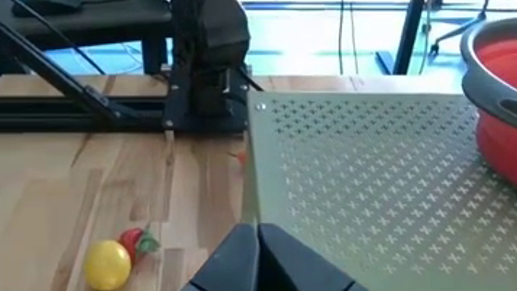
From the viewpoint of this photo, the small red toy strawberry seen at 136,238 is 18 inches away.
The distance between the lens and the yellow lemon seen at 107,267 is 17 inches.
